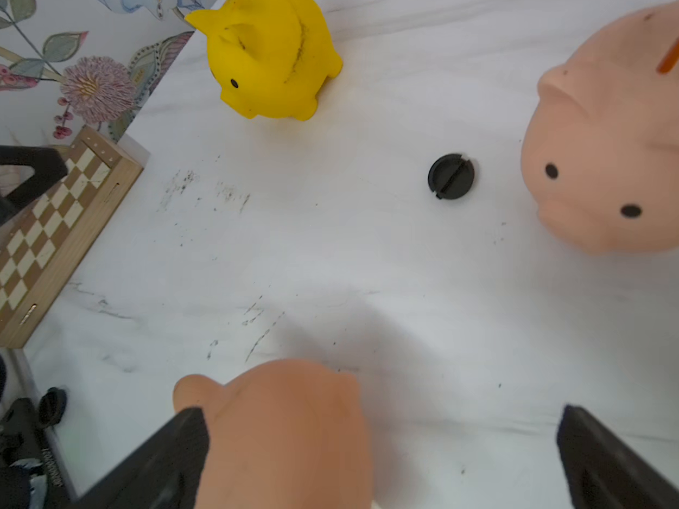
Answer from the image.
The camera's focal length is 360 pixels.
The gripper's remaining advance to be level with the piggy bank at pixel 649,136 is 8 cm.
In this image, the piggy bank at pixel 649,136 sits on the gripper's right.
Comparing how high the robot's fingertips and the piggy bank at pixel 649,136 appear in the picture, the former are lower.
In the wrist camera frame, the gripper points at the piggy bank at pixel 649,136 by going up.
